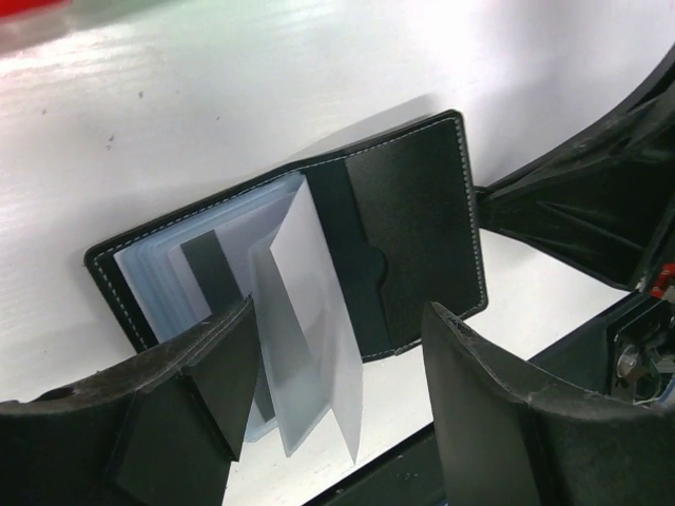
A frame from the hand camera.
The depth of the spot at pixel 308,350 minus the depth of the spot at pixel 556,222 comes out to -0.046 m.
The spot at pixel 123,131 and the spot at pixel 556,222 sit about 0.180 m from each other.
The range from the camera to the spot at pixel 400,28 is 0.193 m.
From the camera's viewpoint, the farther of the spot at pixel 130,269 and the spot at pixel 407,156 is the spot at pixel 407,156.
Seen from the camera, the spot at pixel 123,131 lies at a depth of 0.152 m.
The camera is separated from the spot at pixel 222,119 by 0.166 m.
